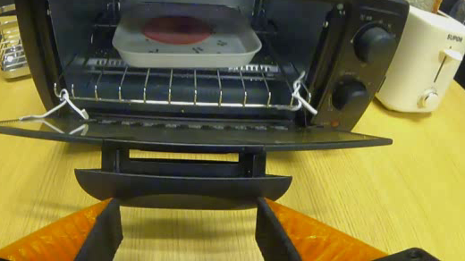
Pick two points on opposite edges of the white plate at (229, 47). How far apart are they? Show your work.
Physical size ≈ 15.0 cm
Edge pixels: (114, 34), (258, 36)
Size in the image = √((258 − 114)² + (36 − 34)²) = 144 px
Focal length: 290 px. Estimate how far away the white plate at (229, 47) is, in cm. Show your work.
Distance from the camera = focal length × physical size / size in the image = 290 × 15.0 / 144 = 30.2 cm
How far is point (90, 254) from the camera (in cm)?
9.4
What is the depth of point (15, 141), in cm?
26.6
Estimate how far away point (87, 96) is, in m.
0.252
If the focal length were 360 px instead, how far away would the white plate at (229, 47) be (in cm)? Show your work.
Distance from the camera = focal length × physical size / size in the image = 360 × 15.0 / 144 = 37.5 cm
